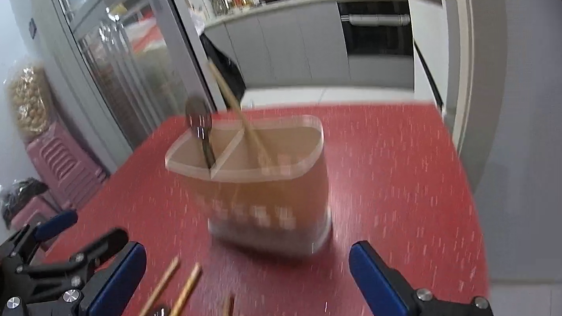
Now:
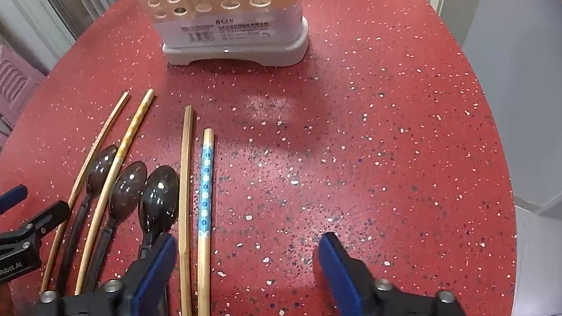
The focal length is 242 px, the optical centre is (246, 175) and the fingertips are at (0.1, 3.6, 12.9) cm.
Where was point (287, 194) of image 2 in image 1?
out of view
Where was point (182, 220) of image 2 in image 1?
out of view
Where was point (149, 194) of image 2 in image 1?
out of view
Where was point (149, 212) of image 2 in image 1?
out of view
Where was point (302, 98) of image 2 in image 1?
[316, 295]
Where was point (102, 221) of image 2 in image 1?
out of view
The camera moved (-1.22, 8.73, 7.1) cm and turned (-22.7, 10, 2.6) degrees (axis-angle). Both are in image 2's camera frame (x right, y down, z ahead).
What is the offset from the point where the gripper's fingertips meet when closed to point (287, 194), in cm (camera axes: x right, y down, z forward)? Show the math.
In image 1: out of view, so can't triangulate
Depth ~ 15.5 cm
Right of the camera = (x - centre x) * depth / focal length = (287 - 246) * 15.5 / 242 = 2.6 cm
Down from the camera = (y - centre y) * depth / focal length = (194 - 175) * 15.5 / 242 = 1.2 cm
Offset = (right, down, depth) - fingertips = (2.6, 1.2, 15.5) - (0.1, 3.6, 12.9) = (2.5, -2.4, 2.6) cm
Between the fingers? no
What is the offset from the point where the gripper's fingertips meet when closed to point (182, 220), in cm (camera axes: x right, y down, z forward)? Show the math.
In image 1: out of view, so can't triangulate
Depth ~ 15.5 cm
Right of the camera ~ -4.2 cm
Down from the camera ~ 3.0 cm
Offset = (right, down, depth) - fingertips = (-4.2, 3.0, 15.5) - (0.1, 3.6, 12.9) = (-4.3, -0.6, 2.6) cm
Between the fingers? no
